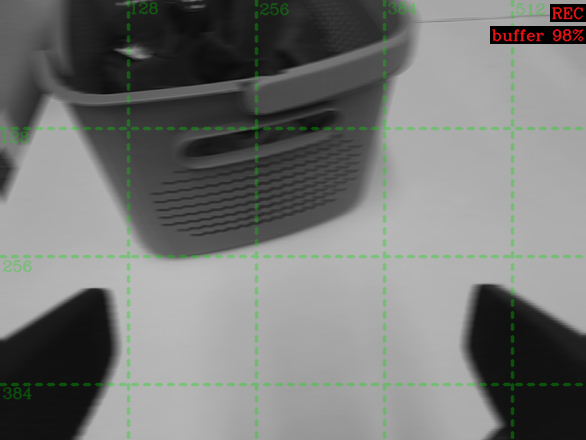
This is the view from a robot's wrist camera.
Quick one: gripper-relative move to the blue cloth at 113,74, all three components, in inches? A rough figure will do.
The three-part move needed to put the fingertips on the blue cloth at 113,74 is 7 inches to the left, 1 inch up and 16 inches forward.
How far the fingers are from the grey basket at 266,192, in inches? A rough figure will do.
The grey basket at 266,192 sits 10 inches from the gripper's fingertips.
